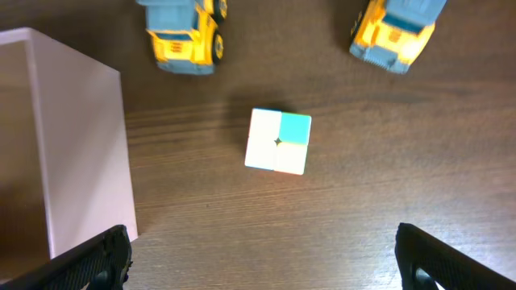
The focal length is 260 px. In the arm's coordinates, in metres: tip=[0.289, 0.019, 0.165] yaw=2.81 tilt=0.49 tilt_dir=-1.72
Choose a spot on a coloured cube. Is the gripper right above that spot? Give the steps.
Coloured cube: at (280, 129)
Spot straight below the gripper: (272, 187)
Gap right in the image ≈ 0.008 m
Gap up in the image ≈ 0.054 m
Image right, in the arm's axes = (cos(yaw), sin(yaw)) = (cos(2.81), sin(2.81)) = (-0.946, 0.326)
Image up, in the arm's axes = (-sin(yaw), cos(yaw)) = (-0.326, -0.946)
Move = gap right × image right + gap up × image up = 0.008 × (-0.946, 0.326) + 0.054 × (-0.326, -0.946) = (-0.025, -0.048) m
New position = tip + move = (0.289, 0.019) + (-0.025, -0.048) = (0.264, -0.029) m
Length of the move = √((-0.025)² + (-0.048)²) = 0.054 m
Lined up (within 0.02 m)? 0.054 ≥ 0.02, so no
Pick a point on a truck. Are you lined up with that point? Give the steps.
Truck: at (183, 20)
Spot straight below the gripper: (272, 187)
Gap right in the image ≈ -0.073 m
Gap up in the image ≈ 0.143 m
Image right, in the arm's axes = (cos(yaw), sin(yaw)) = (cos(2.81), sin(2.81)) = (-0.946, 0.326)
Image up, in the arm's axes = (-sin(yaw), cos(yaw)) = (-0.326, -0.946)
Move = gap right × image right + gap up × image up = -0.073 × (-0.946, 0.326) + 0.143 × (-0.326, -0.946) = (0.022, -0.159) m
New position = tip + move = (0.289, 0.019) + (0.022, -0.159) = (0.311, -0.140) m
Length of the move = √(0.022² + (-0.159)²) = 0.161 m
Lined up (within 0.02 m)? 0.161 ≥ 0.02, so no
